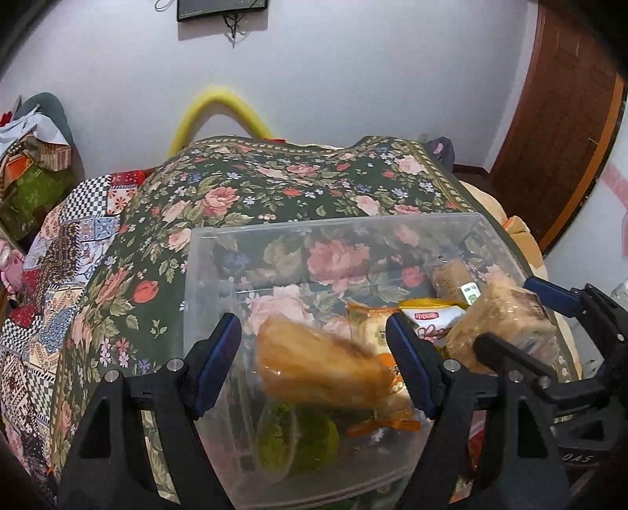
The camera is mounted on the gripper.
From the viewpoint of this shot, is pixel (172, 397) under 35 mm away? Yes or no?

No

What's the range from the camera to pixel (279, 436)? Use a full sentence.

Measured from the camera, pixel (279, 436) is 98 mm away.

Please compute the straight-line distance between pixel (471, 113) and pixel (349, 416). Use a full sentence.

As the crow flies, pixel (471, 113) to pixel (349, 416) is 1961 mm.

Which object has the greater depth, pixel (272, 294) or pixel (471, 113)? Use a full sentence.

As for pixel (272, 294) and pixel (471, 113), the farther away is pixel (471, 113).

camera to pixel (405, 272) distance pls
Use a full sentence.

Pixel (405, 272) lies at roughly 231 mm from the camera.

